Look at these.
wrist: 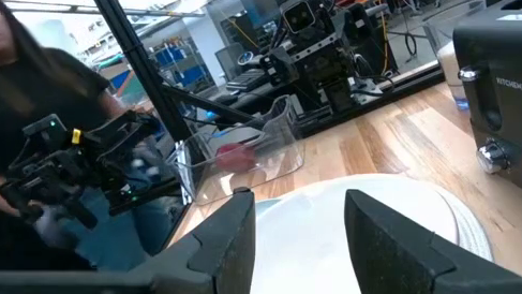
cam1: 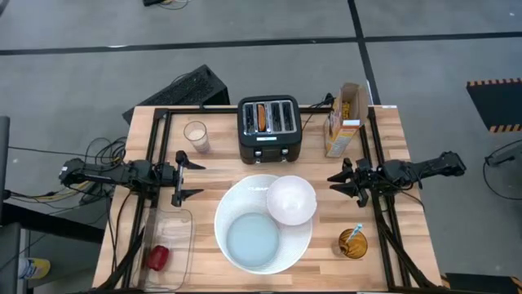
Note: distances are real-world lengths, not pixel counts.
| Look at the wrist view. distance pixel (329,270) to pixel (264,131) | 15 inches. |
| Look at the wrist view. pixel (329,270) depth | 13 inches. |
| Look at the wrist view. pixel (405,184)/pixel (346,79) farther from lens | Pixel (346,79). |
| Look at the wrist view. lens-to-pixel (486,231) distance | 12 inches. |
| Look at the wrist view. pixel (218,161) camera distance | 29 inches. |
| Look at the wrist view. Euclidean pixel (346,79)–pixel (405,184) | 14 inches. |
